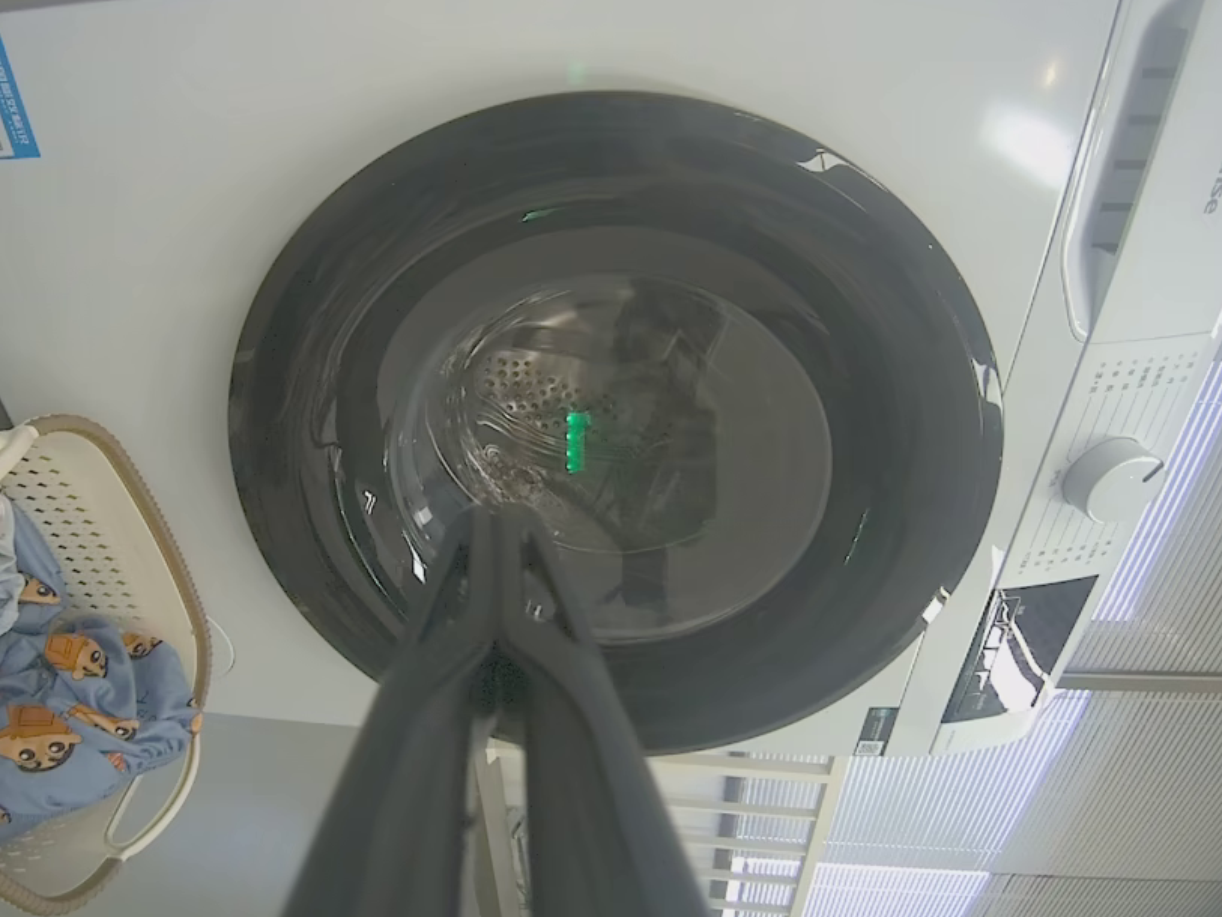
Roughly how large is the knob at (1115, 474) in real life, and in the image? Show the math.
Actual size ~ 5.0 cm
Edges: (1085, 514), (1140, 444)
Size in pixels = sqrt((1140 - 1085)**2 + (514 - 444)**2) = 89 px
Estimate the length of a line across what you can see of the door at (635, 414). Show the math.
Actual size ~ 44.2 cm
Edges: (248, 311), (991, 510)
Size in pixels = sqrt((991 - 248)**2 + (510 - 311)**2) = 769 px
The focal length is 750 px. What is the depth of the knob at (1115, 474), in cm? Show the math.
Distance = focal length * actual size / size in pixels = 750 * 5.0 / 89 = 42.1 cm
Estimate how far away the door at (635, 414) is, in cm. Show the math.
Distance = focal length * actual size / size in pixels = 750 * 44.2 / 769 = 43.1 cm
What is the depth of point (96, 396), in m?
0.504
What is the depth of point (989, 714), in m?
0.555
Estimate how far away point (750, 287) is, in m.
0.405
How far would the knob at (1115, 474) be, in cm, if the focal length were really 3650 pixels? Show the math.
Distance = focal length * actual size / size in pixels = 3650 * 5.0 / 89 = 205.1 cm
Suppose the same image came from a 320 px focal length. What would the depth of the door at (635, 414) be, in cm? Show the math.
Distance = focal length * actual size / size in pixels = 320 * 44.2 / 769 = 18.4 cm
